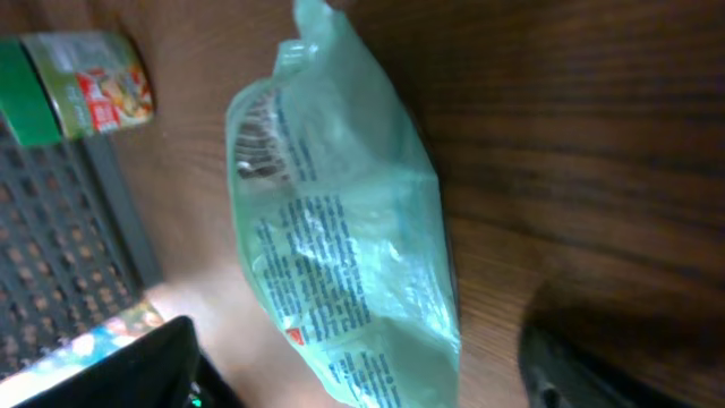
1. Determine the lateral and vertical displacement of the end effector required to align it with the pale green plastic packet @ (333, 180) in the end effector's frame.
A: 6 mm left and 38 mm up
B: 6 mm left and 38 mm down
A
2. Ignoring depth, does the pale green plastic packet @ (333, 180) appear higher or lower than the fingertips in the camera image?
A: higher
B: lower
A
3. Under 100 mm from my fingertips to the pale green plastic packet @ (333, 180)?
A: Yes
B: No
A
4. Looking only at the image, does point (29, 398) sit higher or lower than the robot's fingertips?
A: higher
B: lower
B
